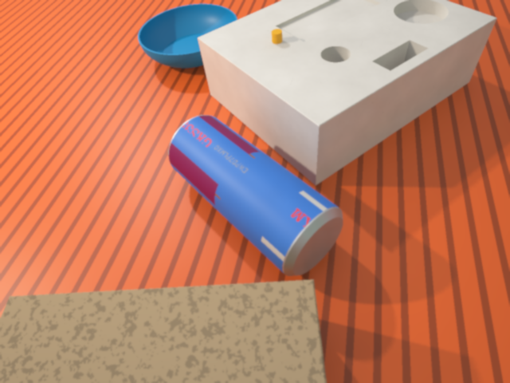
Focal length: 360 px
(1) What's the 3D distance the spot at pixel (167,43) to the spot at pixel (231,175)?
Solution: 0.281 m
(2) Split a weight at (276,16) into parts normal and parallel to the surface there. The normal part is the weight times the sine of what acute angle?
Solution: 90°
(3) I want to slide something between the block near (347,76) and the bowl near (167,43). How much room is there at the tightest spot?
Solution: 0.028 m
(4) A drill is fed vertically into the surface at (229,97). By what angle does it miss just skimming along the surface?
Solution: 0°
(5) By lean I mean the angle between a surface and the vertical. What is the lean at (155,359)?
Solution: 90°
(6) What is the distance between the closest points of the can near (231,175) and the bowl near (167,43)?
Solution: 0.118 m
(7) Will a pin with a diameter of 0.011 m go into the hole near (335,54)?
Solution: yes
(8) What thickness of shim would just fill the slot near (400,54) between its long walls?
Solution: 0.018 m
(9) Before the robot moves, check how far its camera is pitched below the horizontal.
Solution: 51°
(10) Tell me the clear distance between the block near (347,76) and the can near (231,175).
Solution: 0.024 m
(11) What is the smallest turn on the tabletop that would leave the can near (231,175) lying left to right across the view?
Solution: 48°
